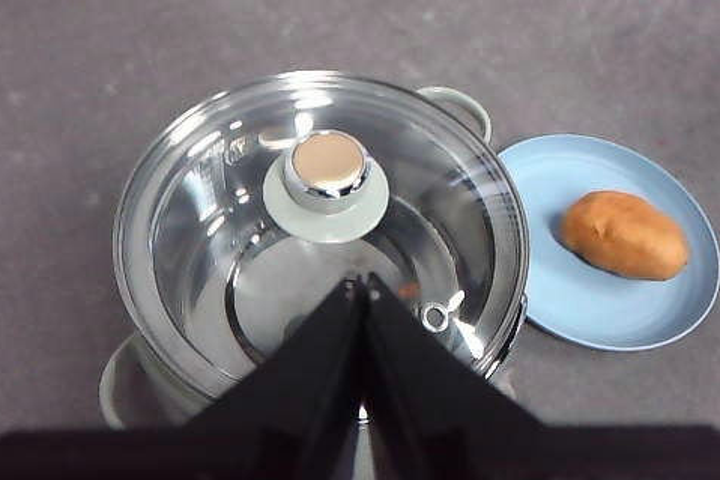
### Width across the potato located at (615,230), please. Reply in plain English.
Best guess: 0.060 meters.

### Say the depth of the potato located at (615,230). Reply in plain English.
It's about 0.524 meters away.

